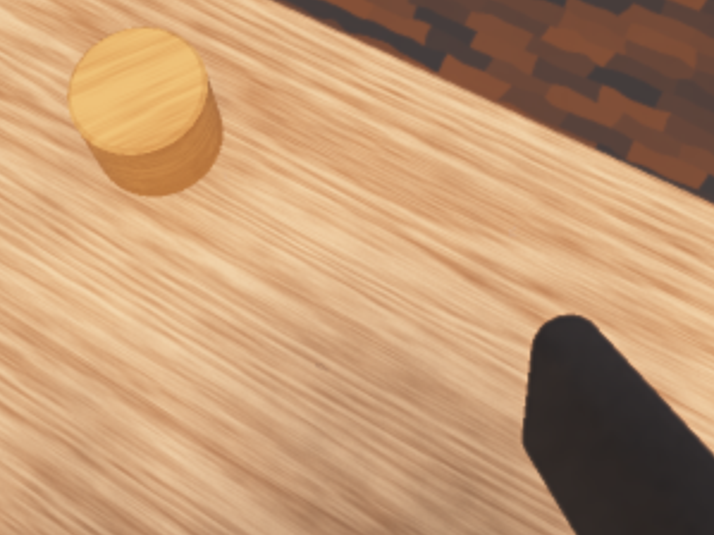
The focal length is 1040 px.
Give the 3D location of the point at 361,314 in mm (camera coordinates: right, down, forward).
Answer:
(1, 12, 276)

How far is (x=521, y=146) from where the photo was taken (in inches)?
11.37

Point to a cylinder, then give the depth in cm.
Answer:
(146, 111), 25.9 cm

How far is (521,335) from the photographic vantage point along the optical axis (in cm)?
27.4

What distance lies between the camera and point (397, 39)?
1.169 metres

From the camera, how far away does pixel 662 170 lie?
111.7 centimetres

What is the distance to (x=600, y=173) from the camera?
28.6 centimetres

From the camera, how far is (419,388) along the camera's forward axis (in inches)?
10.63

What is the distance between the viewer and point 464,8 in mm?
1179

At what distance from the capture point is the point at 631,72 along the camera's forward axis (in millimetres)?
1151

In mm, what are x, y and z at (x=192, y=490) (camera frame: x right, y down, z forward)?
(-41, 55, 263)
